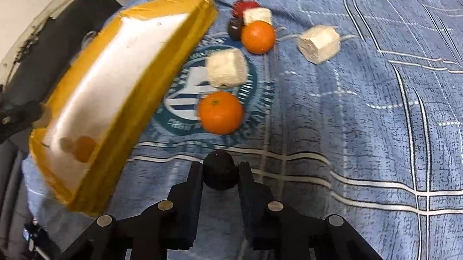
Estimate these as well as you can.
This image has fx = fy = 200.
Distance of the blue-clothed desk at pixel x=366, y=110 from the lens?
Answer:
125 millimetres.
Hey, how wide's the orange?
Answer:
36 millimetres.
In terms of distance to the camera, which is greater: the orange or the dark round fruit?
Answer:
The orange.
